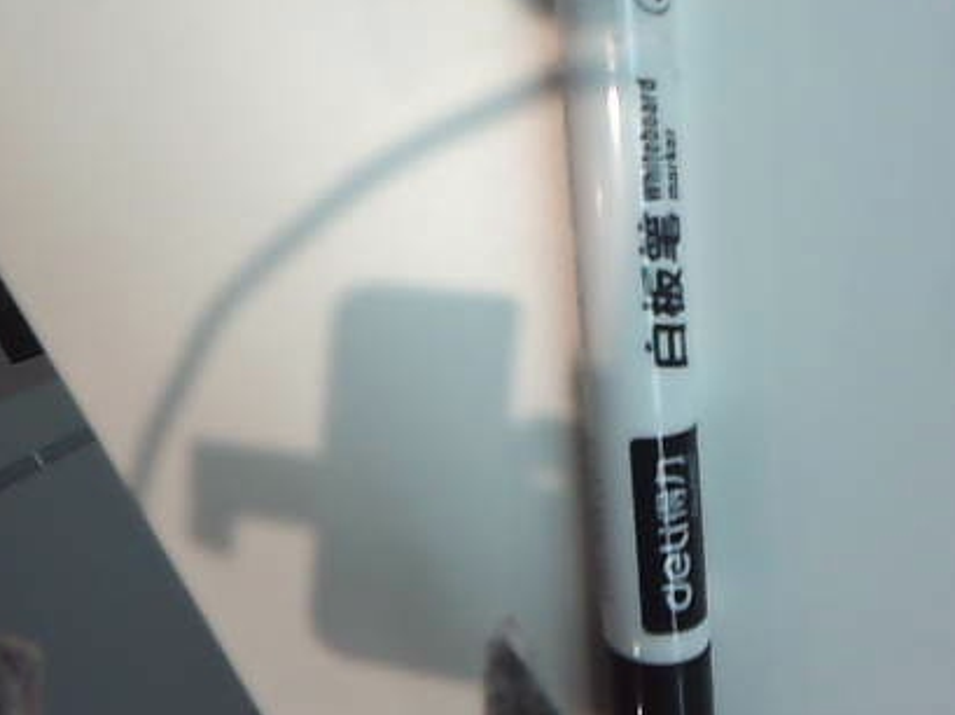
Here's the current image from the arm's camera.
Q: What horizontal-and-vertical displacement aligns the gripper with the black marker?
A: right by 4.3 cm, up by 0.3 cm
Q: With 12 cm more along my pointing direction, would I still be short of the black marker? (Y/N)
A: N
